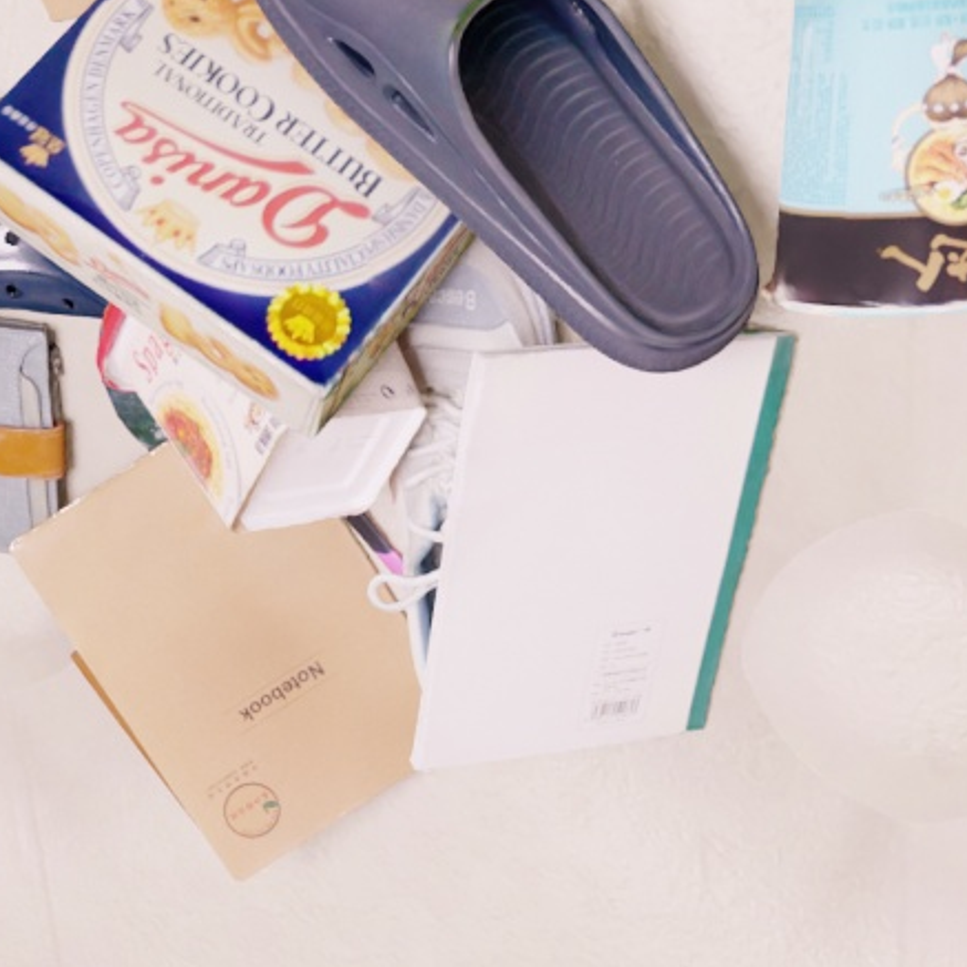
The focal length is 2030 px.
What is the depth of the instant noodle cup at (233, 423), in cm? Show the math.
Edges: (96, 367), (424, 408)
Actual size across the line of sight ≈ 14.5 cm
Size in pixels = √((424 - 96)² + (408 - 367)²) = 331 px
Distance = focal length · actual size / size in pixels = 2030 · 14.5 / 331 = 88.9 cm
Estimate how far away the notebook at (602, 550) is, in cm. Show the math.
Edges: (583, 345), (514, 761)
Actual size across the line of sight ≈ 18.5 cm
Size in pixels = √((583 - 514)² + (761 - 345)²) = 422 px
Distance = focal length · actual size / size in pixels = 2030 · 18.5 / 422 = 89.0 cm
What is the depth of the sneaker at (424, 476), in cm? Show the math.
Edges: (475, 243), (419, 669)
Actual size across the line of sight ≈ 19.4 cm
Size in pixels = √((475 - 419)² + (669 - 243)²) = 430 px
Distance = focal length · actual size / size in pixels = 2030 · 19.4 / 430 = 91.6 cm
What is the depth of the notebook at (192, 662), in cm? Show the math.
Edges: (127, 468), (356, 810)
Actual size across the line of sight ≈ 20.4 cm
Size in pixels = √((356 - 127)² + (810 - 468)²) = 412 px
Distance = focal length · actual size / size in pixels = 2030 · 20.4 / 412 = 100.5 cm
